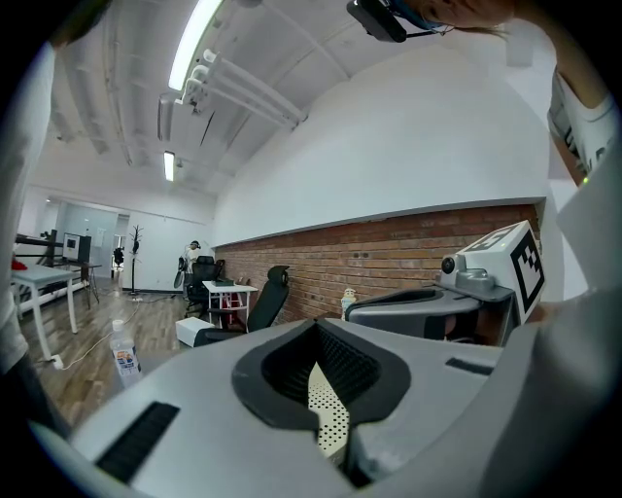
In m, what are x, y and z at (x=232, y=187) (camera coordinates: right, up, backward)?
(-1.845, 1.398, -3.027)

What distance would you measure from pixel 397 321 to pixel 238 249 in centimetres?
282.8

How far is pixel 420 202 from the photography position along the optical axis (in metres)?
0.651

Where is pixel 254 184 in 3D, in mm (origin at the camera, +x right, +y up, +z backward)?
(-913, 992, -2114)

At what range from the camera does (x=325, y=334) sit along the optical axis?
0.305 feet

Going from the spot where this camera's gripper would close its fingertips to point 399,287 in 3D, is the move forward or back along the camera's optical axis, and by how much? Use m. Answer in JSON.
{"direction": "forward", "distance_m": 0.682}

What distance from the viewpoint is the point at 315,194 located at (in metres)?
1.175

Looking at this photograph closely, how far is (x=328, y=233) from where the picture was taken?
3.954 ft

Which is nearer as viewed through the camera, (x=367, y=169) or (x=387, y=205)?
(x=387, y=205)

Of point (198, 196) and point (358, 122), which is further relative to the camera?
point (198, 196)

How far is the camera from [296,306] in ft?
4.421

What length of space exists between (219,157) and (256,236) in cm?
233.7

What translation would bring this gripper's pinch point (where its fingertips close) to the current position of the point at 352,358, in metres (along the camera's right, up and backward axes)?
(0.013, -0.004, 0.046)

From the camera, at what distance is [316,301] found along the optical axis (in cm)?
120.4

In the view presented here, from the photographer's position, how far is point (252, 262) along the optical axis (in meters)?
2.091

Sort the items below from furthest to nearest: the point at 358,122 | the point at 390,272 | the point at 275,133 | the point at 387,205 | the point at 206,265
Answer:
the point at 206,265 > the point at 275,133 > the point at 358,122 > the point at 390,272 > the point at 387,205

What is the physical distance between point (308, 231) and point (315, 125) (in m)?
1.152

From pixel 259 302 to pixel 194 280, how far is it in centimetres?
203.8

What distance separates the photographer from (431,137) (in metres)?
0.592

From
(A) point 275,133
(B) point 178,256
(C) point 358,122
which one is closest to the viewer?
(C) point 358,122

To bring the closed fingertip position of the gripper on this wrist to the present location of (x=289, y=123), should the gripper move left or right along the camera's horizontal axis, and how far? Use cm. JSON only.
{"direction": "left", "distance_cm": 29.3}

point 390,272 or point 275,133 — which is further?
point 275,133

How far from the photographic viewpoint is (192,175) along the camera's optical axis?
3053mm

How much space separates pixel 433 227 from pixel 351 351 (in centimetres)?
93.5

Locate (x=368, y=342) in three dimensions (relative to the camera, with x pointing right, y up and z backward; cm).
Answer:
(2.9, -4.9, -6.5)

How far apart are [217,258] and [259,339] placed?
4478 mm

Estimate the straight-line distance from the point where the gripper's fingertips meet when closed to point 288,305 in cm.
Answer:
145.5
